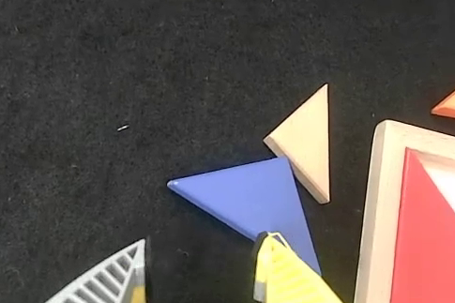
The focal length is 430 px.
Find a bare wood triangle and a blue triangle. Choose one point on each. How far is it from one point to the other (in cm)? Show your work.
Bare wood triangle: pixel (305, 143), depth ≈ 16.8 cm
Blue triangle: pixel (251, 199), depth ≈ 16.0 cm
Gap in the image plane ≈ 3.1 cm
Depth gap = 16.8 − 16.0 = 0.8 cm
Total distance = √(gap in the image plane² + depth gap²) = √(3.1² + 0.8²) = 3.2 cm
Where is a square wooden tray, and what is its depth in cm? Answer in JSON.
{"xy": [374, 221], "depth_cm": 16.9}
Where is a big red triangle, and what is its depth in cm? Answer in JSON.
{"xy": [434, 259], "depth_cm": 16.6}
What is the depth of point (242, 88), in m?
0.177
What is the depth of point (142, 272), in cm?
11.9
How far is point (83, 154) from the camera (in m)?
0.162
